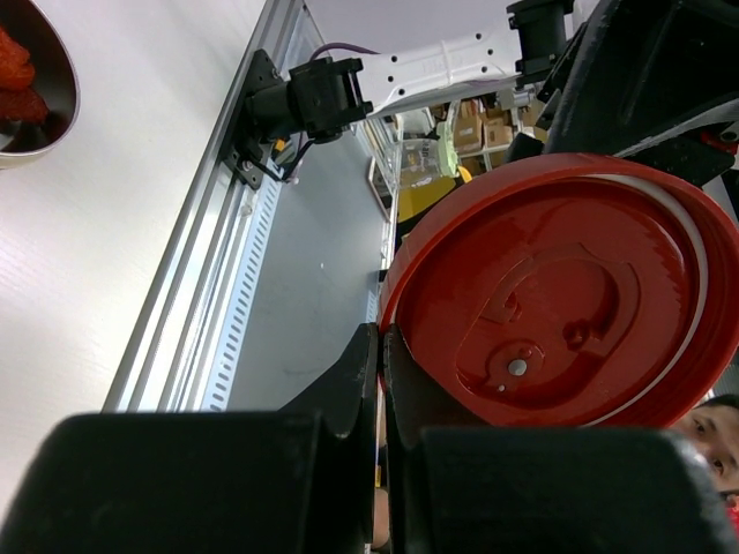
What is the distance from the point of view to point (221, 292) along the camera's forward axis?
1.596 ft

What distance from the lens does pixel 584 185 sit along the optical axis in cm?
12.8

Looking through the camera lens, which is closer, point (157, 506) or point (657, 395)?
point (157, 506)

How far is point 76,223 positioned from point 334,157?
1.742ft

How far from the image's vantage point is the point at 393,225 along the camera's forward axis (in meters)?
1.120

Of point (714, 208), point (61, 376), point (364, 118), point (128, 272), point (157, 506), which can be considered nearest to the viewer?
point (157, 506)

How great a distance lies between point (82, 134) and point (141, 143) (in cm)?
5.8

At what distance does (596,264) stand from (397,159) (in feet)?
3.567

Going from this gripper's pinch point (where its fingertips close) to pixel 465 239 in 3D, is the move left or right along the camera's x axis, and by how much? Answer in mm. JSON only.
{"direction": "right", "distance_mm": 26}

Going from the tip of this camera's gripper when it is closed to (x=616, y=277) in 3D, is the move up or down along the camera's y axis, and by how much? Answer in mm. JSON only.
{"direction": "up", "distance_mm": 19}

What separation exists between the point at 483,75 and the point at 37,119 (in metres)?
0.438

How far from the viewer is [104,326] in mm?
352

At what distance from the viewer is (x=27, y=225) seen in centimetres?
30.4

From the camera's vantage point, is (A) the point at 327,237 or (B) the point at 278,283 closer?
(B) the point at 278,283

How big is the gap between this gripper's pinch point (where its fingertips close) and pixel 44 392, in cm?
28.0

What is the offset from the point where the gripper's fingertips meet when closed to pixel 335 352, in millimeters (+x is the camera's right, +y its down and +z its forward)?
(-66, 103, 590)

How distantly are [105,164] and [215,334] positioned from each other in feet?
0.628

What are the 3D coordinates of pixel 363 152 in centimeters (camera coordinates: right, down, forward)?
(-2.6, -27.0, 97.4)

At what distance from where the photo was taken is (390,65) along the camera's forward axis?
1.672 feet

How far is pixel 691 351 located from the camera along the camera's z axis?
0.497 ft

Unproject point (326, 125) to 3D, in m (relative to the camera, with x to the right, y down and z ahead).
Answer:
(-0.057, -0.176, 0.519)

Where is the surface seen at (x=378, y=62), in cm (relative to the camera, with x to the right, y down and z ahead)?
(0.3, -24.3, 50.8)

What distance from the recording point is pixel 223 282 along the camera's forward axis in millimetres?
490

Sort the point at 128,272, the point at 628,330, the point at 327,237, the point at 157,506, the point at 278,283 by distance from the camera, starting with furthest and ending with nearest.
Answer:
the point at 327,237 → the point at 278,283 → the point at 128,272 → the point at 628,330 → the point at 157,506

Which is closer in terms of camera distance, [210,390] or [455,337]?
[455,337]

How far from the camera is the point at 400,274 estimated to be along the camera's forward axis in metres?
0.129

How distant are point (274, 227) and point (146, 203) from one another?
21.0 cm
